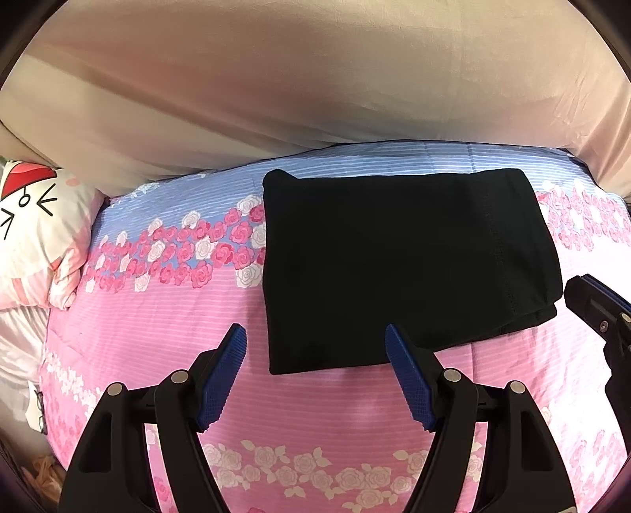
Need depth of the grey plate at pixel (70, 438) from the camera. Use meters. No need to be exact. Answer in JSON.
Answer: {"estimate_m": null}
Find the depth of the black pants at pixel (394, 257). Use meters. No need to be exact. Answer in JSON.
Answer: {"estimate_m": 0.22}
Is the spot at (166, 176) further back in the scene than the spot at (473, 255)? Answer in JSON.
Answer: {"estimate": true}
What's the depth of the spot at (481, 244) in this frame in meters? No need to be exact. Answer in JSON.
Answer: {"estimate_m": 0.20}
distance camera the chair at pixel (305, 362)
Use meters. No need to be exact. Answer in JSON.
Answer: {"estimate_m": null}
